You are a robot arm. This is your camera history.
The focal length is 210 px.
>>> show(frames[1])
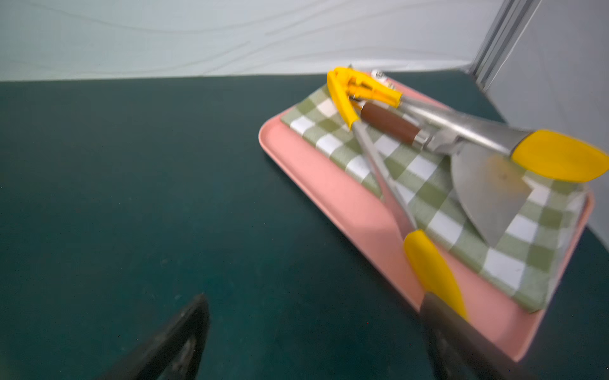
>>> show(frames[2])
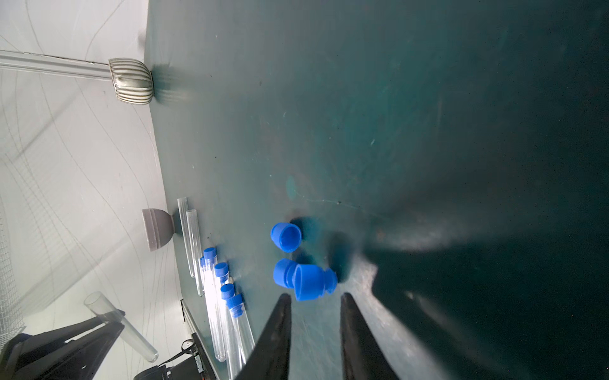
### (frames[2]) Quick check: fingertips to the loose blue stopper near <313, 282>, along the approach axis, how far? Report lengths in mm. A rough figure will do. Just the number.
11

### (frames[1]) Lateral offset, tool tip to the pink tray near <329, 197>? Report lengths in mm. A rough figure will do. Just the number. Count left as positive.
-18

